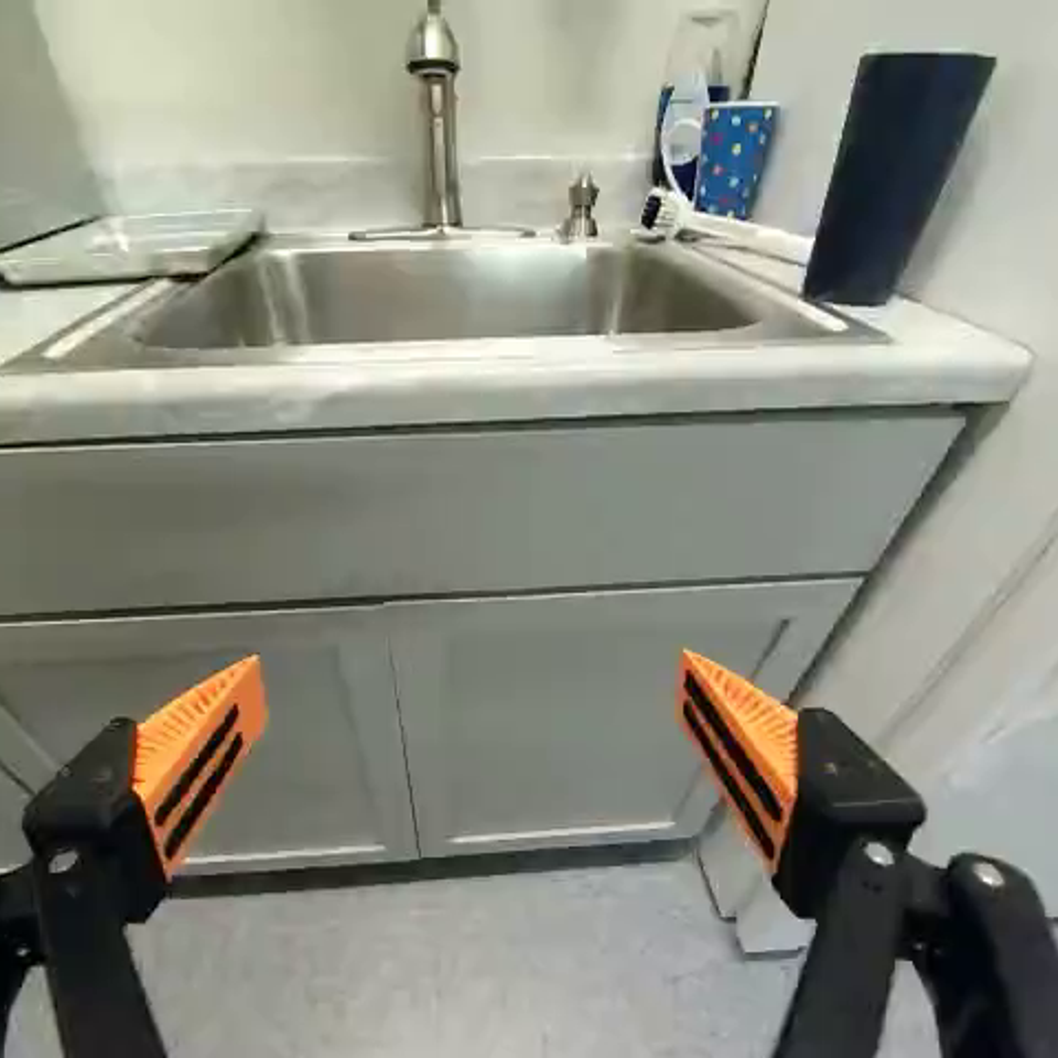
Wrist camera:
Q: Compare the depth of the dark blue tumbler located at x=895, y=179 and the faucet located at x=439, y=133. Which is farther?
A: the faucet
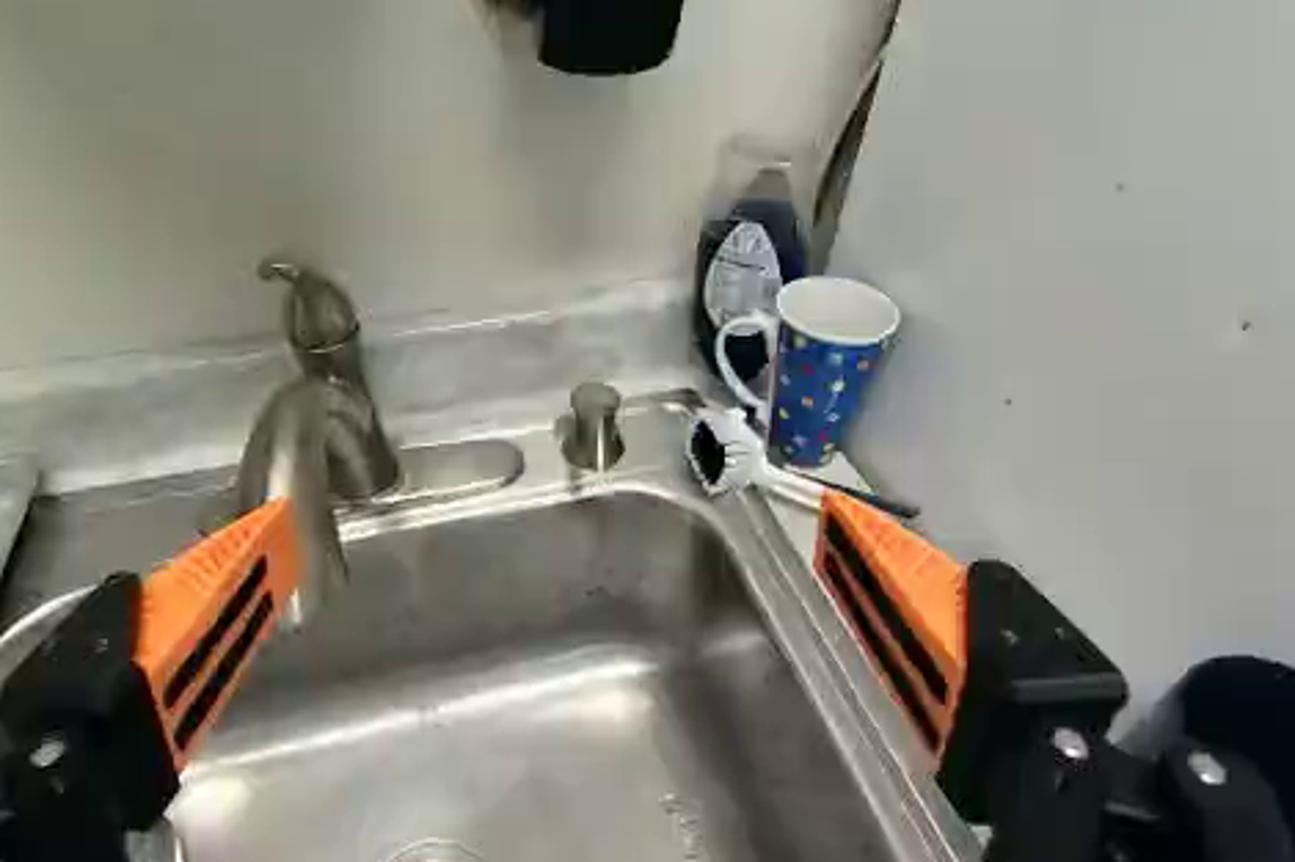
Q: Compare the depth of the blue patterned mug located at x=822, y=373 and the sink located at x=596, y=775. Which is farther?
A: the sink
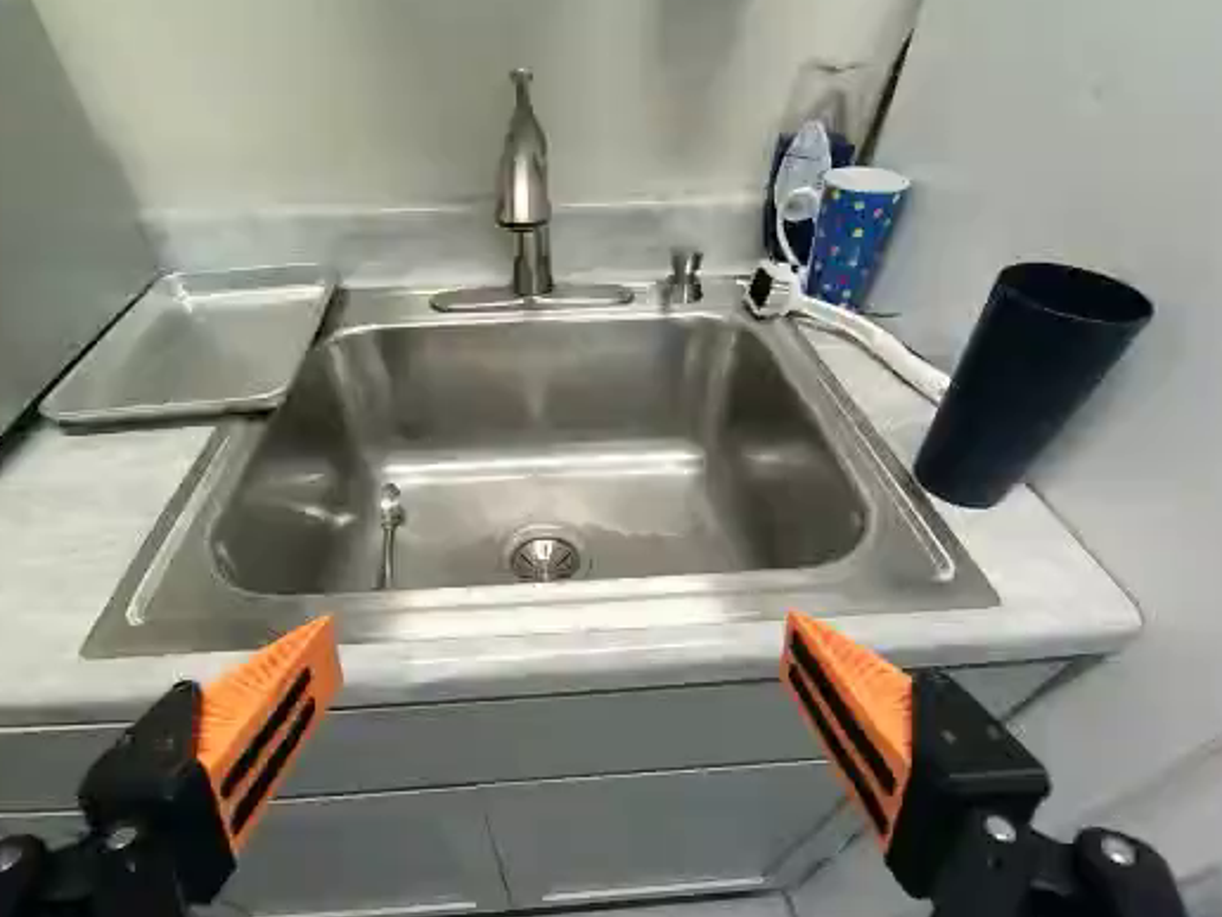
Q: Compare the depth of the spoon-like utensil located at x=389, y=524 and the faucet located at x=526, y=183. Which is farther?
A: the spoon-like utensil
